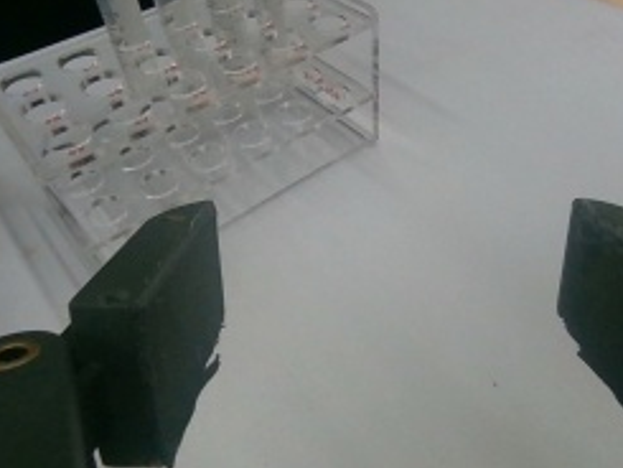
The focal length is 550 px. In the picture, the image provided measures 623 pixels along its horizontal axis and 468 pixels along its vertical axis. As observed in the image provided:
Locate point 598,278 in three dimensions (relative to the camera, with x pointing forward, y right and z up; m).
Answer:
(0.086, 0.047, -0.007)

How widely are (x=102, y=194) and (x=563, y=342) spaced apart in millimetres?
195

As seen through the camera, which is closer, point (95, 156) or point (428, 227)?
point (95, 156)

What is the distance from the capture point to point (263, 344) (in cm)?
21.8

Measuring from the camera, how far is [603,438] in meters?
0.178

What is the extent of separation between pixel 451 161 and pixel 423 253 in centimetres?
6.3

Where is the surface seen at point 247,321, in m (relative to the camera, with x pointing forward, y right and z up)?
(0.226, -0.025, -0.036)

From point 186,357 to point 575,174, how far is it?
0.236 meters

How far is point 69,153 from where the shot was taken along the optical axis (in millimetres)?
202

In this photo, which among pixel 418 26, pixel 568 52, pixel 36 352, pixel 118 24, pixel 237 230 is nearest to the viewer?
pixel 36 352

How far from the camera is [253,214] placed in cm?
26.7

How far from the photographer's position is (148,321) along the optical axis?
0.073 meters

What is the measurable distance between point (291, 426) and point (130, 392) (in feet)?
0.426

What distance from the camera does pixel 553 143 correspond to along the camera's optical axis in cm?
28.0

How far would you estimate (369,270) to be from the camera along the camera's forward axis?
23.7 centimetres

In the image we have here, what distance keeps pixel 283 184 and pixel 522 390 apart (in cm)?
14.6

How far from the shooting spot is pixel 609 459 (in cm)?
17.4

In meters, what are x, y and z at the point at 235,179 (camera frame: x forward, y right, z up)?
(0.282, -0.038, 0.027)

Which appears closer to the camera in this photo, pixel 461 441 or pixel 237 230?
pixel 461 441

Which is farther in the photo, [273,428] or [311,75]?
[311,75]

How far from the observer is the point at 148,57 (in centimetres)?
23.8

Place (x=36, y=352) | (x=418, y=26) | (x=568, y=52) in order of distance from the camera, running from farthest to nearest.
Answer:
(x=418, y=26) > (x=568, y=52) > (x=36, y=352)

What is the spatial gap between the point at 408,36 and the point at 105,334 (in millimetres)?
337
